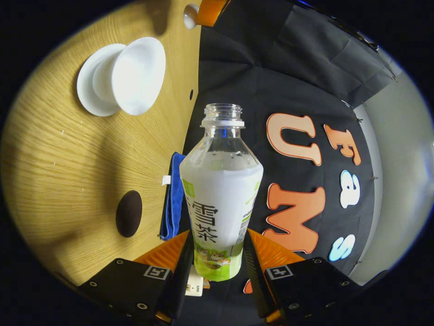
> I need to know if the surface at (248, 249) is closer than 50 mm to the camera.
No.
> I need to know if the surface at (253, 167) is closer than 40 mm to the camera.
No.
> I need to know if the surface at (295, 140) is closer than 1000 mm to the camera.
Yes.
> I need to know if the surface at (324, 177) is closer than 400 mm to the camera.
No.
> I need to know if the surface at (296, 195) is closer than 1000 mm to the camera.
Yes.
> I need to know if the surface at (242, 192) is closer than 130 mm to the camera.
Yes.
